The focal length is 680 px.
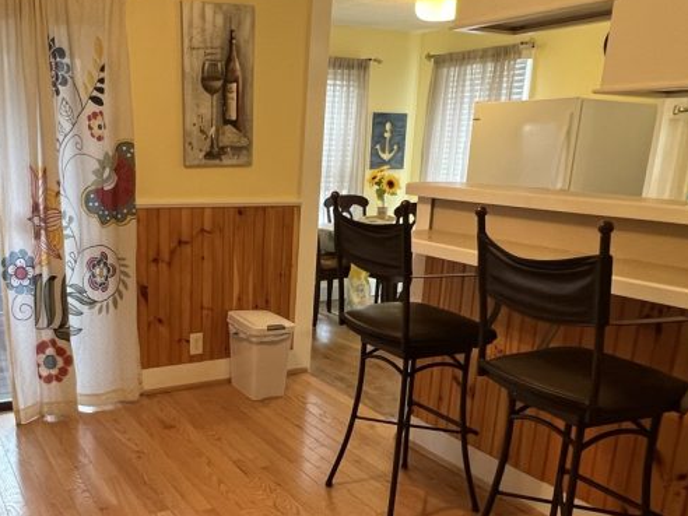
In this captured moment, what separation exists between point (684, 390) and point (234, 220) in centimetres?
246

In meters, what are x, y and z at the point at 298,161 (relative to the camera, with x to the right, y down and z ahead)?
(-0.30, -0.54, 4.02)

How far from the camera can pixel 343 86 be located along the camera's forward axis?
6339 millimetres

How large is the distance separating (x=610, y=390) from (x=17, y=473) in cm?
224

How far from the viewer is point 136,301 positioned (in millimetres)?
3434

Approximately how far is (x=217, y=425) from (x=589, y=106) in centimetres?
272

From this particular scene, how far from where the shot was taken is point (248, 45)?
12.2ft

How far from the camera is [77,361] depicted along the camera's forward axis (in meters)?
3.28

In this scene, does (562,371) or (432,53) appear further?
(432,53)

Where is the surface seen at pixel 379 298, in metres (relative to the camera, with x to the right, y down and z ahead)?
(0.20, 0.29, 4.66)

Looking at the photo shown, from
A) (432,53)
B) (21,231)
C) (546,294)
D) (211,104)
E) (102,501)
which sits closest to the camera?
(546,294)

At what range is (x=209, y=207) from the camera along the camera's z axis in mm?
3679

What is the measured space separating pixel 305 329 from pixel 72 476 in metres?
1.87

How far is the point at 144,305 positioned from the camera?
11.6 ft

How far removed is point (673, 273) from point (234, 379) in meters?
2.37

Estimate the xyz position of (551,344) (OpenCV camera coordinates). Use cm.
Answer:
(76, 35, 272)

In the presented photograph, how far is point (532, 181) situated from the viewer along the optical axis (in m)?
4.39

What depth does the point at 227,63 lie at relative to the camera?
3644mm

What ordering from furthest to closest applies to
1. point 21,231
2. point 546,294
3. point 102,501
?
point 21,231, point 102,501, point 546,294

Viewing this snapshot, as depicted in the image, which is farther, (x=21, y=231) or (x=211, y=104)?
(x=211, y=104)

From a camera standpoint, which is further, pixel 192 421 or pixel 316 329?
pixel 316 329

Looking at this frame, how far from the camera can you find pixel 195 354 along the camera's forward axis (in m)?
3.75

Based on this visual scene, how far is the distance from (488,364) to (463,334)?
39 cm
